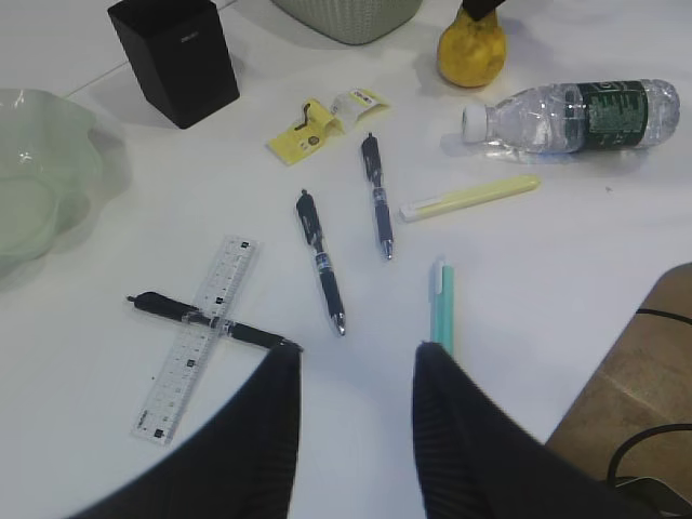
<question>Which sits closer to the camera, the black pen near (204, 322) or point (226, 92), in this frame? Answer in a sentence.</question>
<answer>I'd say the black pen near (204, 322).</answer>
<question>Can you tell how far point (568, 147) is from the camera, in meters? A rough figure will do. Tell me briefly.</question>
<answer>Maybe 0.47 metres.</answer>
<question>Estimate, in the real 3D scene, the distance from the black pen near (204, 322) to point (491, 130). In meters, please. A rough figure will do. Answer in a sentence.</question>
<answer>I'd say 0.30 metres.</answer>
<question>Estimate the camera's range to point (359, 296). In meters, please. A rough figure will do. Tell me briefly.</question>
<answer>Maybe 0.42 metres.</answer>
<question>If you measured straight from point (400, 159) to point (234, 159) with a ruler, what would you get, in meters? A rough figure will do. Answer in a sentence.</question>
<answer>I'd say 0.16 metres.</answer>
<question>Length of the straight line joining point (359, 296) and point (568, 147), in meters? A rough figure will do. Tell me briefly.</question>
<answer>Around 0.23 metres.</answer>
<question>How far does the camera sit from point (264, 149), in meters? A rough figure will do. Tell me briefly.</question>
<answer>Maybe 0.52 metres.</answer>
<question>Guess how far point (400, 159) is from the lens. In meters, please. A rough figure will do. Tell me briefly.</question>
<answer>Around 0.50 metres.</answer>
